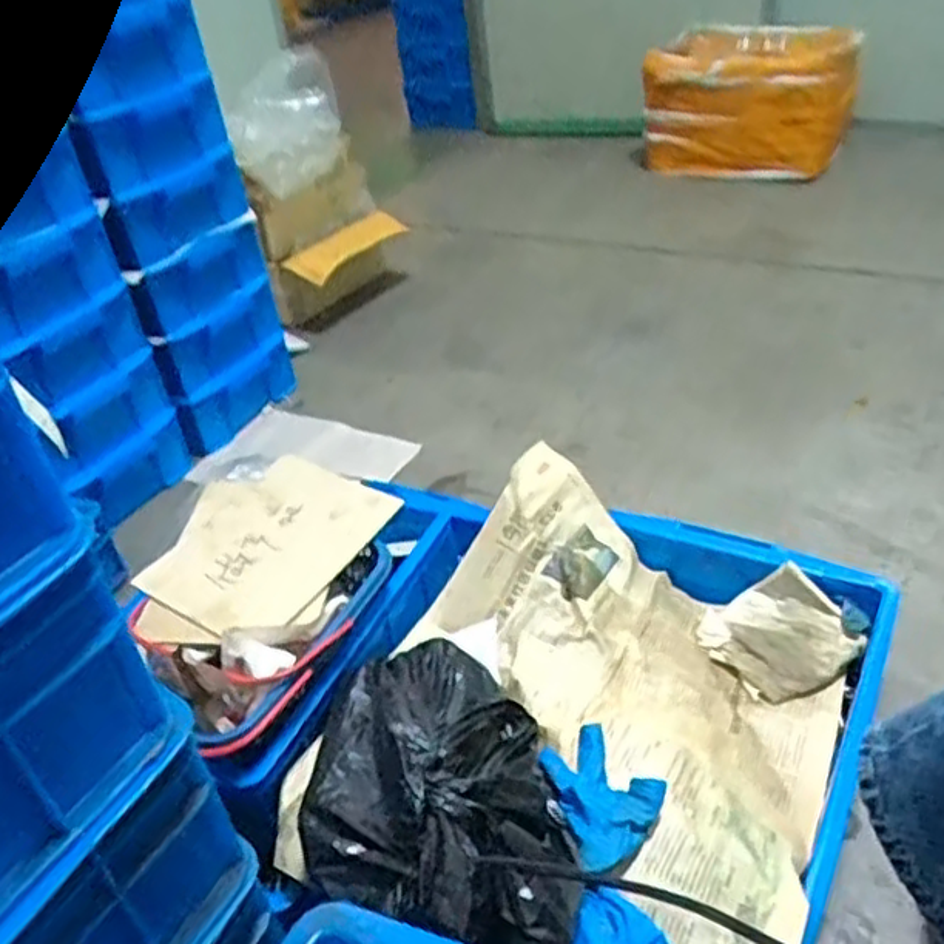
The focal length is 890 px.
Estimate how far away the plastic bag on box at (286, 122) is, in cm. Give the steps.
Edge pixels: (269, 59), (308, 186)
Physical size ≈ 23.6 cm
Size in the image = √((308 - 269)² + (186 - 59)²) = 133 px
Depth = focal length × physical size / size in the image = 890 × 23.6 / 133 = 157.9 cm
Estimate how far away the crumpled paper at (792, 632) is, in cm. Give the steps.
Edge pixels: (737, 595), (830, 684)
Physical size ≈ 12.9 cm
Size in the image = √((830 - 737)² + (684 - 595)²) = 129 px
Depth = focal length × physical size / size in the image = 890 × 12.9 / 129 = 89.0 cm
